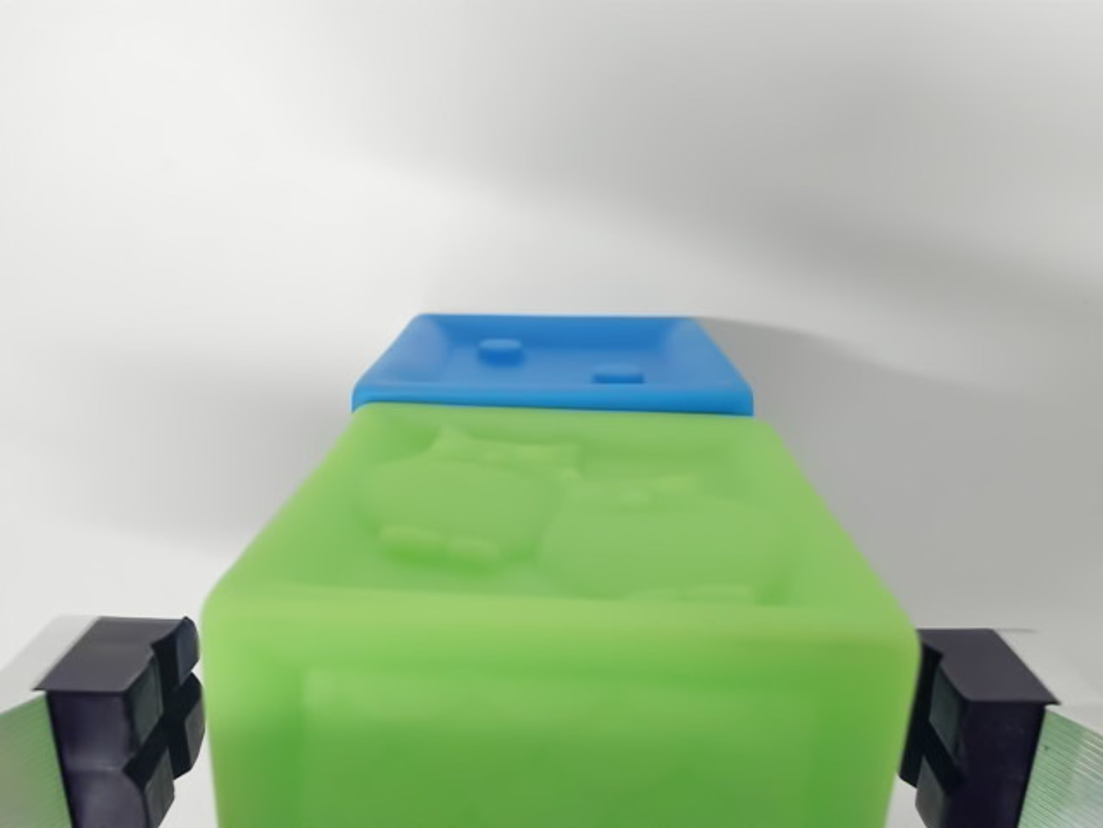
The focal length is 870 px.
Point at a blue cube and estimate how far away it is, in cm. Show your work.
Location: (607, 363)
Edges: (378, 361), (733, 366)
Span in the image = √((733 - 378)² + (366 - 361)²) = 355 px
Actual span ≈ 5.3 cm
Distance from the camera = focal length · actual span / span in the image = 870 · 5.3 / 355 = 13.0 cm
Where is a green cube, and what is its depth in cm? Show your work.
Location: (510, 616)
Edges: (205, 615), (903, 615)
Span in the image = 903 - 205 = 698 px
Actual span ≈ 5.4 cm
Distance from the camera = focal length · actual span / span in the image = 870 · 5.4 / 698 = 6.7 cm
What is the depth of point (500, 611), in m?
0.067
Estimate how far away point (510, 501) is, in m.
0.084
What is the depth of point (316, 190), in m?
0.158
